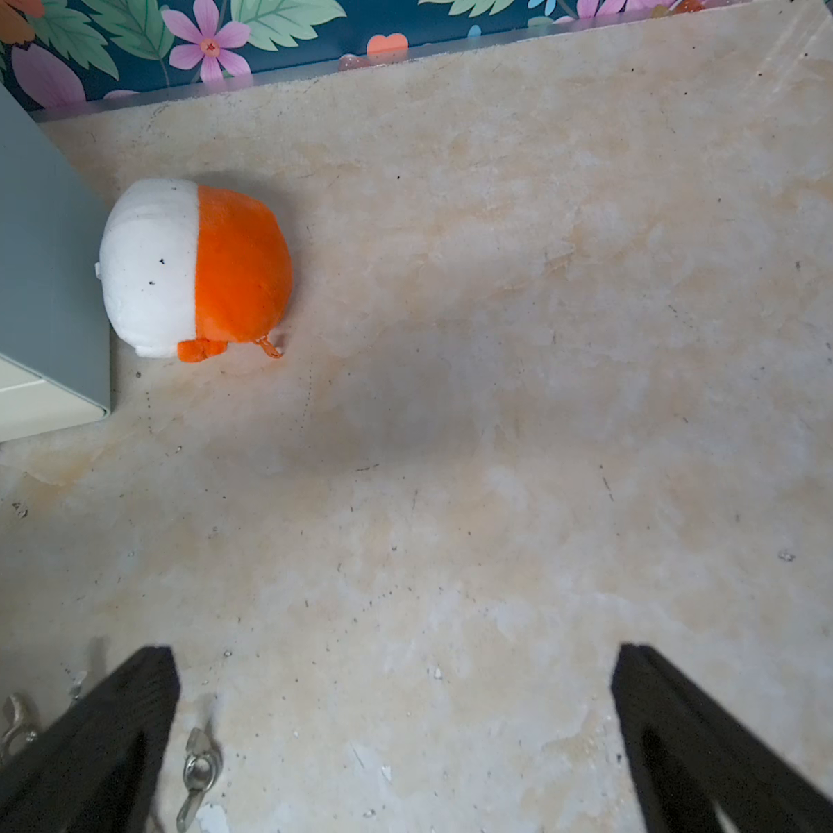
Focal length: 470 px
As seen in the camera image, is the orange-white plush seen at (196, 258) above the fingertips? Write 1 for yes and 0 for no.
1
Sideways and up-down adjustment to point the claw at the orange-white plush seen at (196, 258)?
88 millimeters to the left; 48 millimeters up
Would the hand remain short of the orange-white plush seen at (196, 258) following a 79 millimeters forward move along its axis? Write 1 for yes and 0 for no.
1
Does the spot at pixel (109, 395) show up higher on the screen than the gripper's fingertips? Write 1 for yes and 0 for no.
1
